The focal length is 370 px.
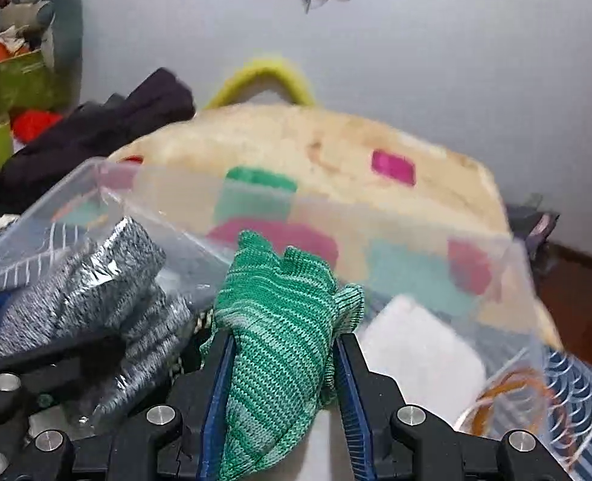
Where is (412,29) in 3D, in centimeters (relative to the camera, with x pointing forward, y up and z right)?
(119.6, 79.4, 44.3)

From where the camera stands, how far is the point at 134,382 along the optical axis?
11.1 centimetres

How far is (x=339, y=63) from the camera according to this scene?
132.7 cm

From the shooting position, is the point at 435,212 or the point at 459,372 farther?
the point at 435,212

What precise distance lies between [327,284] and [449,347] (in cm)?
5.5

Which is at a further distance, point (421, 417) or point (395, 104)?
point (395, 104)

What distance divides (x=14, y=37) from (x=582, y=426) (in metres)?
1.88

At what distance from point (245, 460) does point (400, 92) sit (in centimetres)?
148.3

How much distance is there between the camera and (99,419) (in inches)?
3.94

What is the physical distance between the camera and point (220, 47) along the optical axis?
1.34 m

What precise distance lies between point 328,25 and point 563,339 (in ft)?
5.05

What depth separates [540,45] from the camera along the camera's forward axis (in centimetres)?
110.3

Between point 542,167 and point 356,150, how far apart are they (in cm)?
124.1

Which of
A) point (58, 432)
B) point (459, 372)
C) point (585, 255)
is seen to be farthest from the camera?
point (585, 255)

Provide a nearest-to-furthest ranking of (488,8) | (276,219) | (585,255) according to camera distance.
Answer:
(276,219) < (488,8) < (585,255)

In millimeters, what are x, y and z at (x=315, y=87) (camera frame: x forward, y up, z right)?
(1401, 606, 79)

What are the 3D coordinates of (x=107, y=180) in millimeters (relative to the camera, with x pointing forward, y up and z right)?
(212, 38, -117)

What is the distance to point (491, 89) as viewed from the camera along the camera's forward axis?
1268 millimetres

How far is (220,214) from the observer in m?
0.20

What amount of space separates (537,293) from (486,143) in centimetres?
68.7

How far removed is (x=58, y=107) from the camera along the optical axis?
4.636 feet

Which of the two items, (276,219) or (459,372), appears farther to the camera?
(276,219)

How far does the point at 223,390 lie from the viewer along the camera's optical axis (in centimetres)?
8.8
